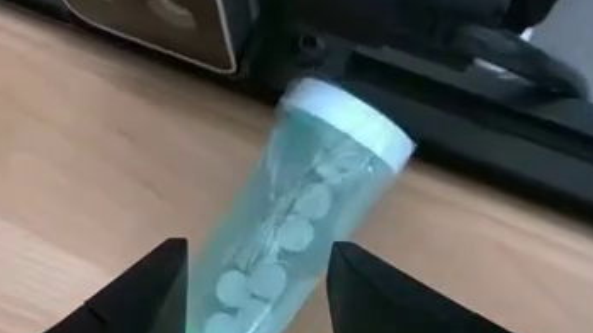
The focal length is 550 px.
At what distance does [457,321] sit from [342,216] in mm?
40

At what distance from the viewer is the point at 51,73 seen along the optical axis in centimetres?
13.9

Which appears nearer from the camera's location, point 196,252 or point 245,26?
point 245,26

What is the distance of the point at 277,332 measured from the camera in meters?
0.116

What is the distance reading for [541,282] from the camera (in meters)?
0.125

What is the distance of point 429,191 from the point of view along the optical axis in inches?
5.15

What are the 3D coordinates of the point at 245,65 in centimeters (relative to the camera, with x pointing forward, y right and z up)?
(12.0, -1.1, 2.2)

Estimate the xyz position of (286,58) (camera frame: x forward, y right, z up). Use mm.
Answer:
(126, -3, 24)

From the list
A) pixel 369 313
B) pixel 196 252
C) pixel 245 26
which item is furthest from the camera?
pixel 196 252

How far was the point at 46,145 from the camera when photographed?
13.5 cm

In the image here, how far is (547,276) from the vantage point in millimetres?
126

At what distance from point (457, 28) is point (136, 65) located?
7.9 centimetres

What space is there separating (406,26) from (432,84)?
0.032 m

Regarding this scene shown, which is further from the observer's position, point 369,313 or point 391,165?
point 391,165

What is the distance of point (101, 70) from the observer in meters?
0.139

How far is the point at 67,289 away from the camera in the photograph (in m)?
0.128

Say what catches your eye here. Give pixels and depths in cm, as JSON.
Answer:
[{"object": "pale teal medicine bottle", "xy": [291, 235], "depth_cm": 10.9}]
